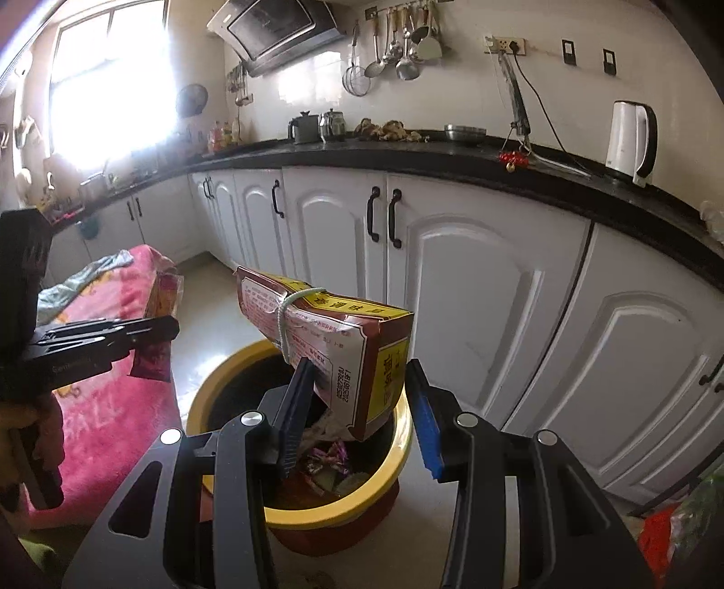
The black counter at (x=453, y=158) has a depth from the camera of 38 cm.
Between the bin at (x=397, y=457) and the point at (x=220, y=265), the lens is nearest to the bin at (x=397, y=457).
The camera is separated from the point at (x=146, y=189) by 128 cm.
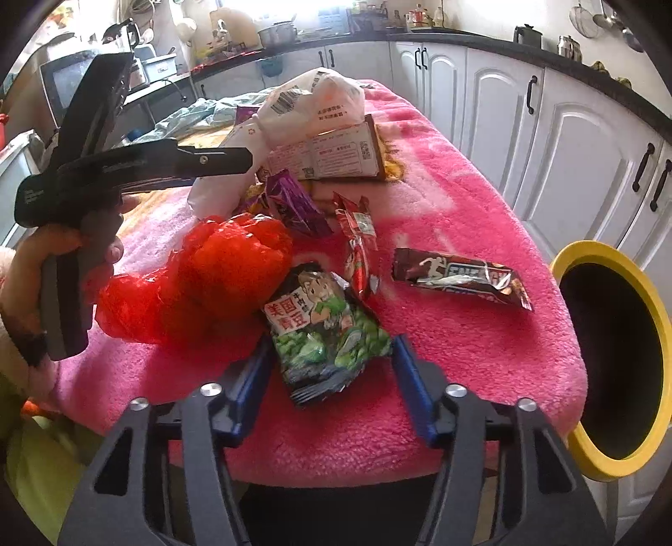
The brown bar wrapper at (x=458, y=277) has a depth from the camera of 13 cm.
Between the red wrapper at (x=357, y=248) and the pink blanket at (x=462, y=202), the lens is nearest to the red wrapper.
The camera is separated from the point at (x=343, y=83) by 16 cm.
